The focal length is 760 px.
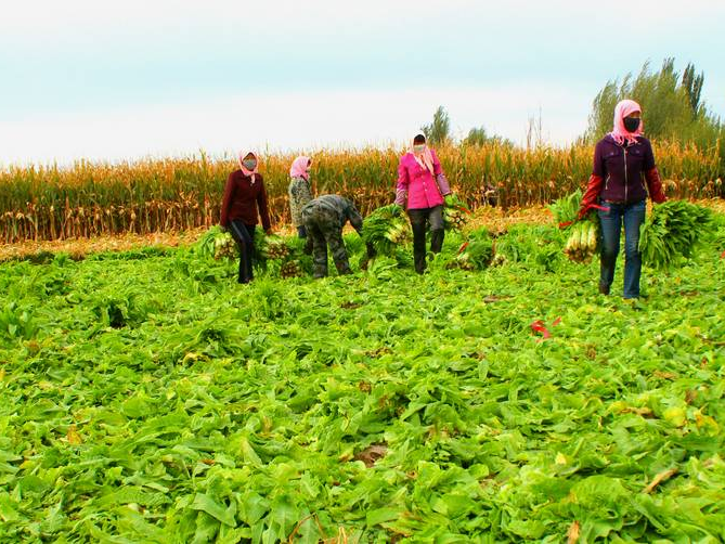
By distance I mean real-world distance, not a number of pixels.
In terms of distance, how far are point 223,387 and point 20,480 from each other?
1470mm

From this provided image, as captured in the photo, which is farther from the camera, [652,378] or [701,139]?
[701,139]

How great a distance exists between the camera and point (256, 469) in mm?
3530

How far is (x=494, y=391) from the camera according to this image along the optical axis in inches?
165

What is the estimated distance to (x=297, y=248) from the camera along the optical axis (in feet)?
31.0

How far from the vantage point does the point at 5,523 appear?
130 inches

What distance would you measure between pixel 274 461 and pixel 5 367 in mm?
3038

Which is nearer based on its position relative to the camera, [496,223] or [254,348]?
[254,348]

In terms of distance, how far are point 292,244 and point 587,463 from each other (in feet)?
21.9

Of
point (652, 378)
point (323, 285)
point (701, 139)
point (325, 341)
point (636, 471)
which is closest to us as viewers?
point (636, 471)

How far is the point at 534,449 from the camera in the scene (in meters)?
3.53

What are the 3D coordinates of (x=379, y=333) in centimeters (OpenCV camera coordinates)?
(14, 49, 604)

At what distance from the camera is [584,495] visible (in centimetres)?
279

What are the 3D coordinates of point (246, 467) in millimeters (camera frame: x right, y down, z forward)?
(-536, 904, 3510)

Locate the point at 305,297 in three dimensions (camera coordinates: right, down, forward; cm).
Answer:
(-59, 26, 774)

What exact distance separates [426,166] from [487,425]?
5.34 metres

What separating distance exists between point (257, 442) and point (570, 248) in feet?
13.2

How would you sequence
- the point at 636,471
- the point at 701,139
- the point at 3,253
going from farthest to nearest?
the point at 701,139, the point at 3,253, the point at 636,471

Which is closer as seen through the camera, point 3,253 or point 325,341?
point 325,341

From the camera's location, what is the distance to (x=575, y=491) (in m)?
2.82

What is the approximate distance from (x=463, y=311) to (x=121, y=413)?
3.15 meters

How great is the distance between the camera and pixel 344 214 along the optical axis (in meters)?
8.87

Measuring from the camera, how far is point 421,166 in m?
8.77
